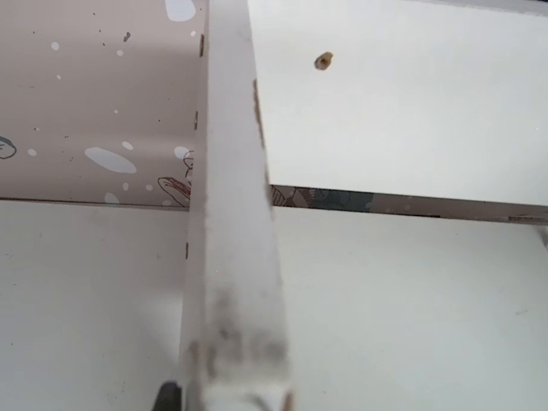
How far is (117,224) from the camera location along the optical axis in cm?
48.1

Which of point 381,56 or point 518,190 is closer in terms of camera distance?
point 381,56

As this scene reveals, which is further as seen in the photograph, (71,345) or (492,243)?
(71,345)

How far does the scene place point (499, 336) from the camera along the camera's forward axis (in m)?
0.200

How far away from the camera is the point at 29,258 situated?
429 millimetres

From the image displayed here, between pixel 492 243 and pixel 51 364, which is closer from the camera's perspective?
pixel 492 243

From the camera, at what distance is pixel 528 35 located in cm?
14.5

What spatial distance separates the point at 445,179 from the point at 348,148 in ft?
0.158

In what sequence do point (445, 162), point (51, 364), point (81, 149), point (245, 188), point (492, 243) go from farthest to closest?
point (81, 149)
point (51, 364)
point (492, 243)
point (445, 162)
point (245, 188)

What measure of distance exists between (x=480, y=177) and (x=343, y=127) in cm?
7.0

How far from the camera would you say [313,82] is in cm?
14.5

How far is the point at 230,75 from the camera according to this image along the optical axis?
8.8 cm

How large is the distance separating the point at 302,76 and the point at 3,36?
0.371 m

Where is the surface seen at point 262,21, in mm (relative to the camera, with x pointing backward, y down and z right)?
(-125, -55, -4)

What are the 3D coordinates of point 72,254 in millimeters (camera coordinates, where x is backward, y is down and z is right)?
(-444, 53, -236)

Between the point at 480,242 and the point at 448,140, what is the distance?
0.263ft

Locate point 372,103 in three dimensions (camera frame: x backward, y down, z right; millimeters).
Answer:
(-156, -36, 36)

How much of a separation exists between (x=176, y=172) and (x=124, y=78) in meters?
0.138

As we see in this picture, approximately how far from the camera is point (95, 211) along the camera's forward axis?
0.487 m

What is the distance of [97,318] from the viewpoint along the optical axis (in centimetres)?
40.7

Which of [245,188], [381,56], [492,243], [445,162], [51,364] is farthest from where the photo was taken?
[51,364]

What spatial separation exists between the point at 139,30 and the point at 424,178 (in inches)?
12.67

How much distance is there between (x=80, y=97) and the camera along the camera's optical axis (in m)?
0.420
